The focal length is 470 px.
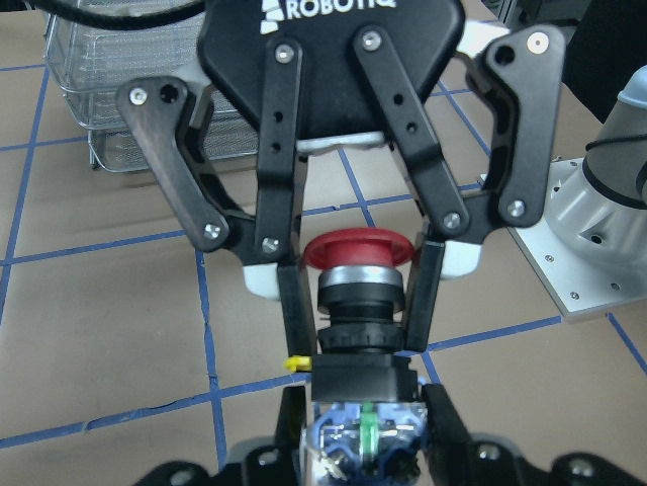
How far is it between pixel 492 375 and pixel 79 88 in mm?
608

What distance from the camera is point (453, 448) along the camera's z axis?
0.120m

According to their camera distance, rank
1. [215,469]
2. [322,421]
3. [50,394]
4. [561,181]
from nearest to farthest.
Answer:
[322,421] < [215,469] < [50,394] < [561,181]

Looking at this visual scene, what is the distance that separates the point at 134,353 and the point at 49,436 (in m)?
0.111

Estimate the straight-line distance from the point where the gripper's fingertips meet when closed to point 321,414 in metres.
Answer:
0.031

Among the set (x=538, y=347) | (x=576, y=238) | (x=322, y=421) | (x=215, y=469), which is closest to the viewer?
(x=322, y=421)

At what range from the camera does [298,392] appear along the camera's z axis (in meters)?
0.151

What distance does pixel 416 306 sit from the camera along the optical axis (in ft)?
0.488

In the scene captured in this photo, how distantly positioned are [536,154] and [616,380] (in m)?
0.510

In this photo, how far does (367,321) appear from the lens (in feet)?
0.474

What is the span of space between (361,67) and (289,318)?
0.260 ft

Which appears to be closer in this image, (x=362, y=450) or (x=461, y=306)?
(x=362, y=450)

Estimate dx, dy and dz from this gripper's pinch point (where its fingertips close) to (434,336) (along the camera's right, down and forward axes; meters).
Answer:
(0.116, 0.051, 0.397)

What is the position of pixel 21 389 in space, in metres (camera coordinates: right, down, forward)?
(-0.324, 0.154, 0.497)

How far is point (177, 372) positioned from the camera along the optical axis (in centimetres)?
51.7

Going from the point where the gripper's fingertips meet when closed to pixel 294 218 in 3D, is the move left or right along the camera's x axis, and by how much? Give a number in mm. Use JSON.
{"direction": "left", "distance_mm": 22}

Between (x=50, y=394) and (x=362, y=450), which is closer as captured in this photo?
(x=362, y=450)

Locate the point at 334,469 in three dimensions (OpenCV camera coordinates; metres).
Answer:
(0.002, 0.061, 0.128)

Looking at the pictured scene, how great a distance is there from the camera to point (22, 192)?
673 millimetres

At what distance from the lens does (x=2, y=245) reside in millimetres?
614

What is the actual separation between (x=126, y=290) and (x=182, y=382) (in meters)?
0.147

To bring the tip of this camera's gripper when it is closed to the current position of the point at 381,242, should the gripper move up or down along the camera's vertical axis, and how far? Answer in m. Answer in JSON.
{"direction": "up", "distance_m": 0.058}

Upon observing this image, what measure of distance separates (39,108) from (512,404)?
0.847 m

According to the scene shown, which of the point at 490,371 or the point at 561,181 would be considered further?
the point at 561,181

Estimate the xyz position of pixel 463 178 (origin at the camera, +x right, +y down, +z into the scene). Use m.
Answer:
(0.212, -0.102, 0.725)

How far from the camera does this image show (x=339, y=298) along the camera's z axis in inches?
5.75

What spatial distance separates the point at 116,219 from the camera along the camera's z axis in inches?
25.56
